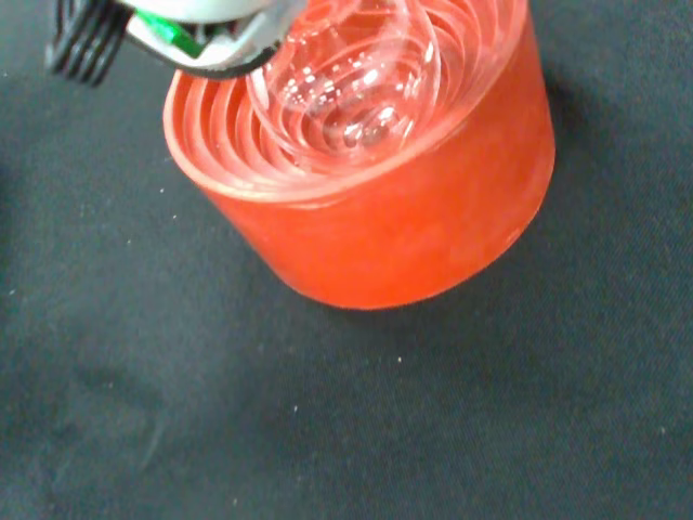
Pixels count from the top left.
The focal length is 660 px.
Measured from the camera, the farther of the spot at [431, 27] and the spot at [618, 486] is the spot at [431, 27].
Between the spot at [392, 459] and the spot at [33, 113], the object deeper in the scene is the spot at [33, 113].
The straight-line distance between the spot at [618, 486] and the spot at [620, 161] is 83 mm.
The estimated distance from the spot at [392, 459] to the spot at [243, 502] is 39 mm.
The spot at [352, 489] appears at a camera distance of 153 mm.
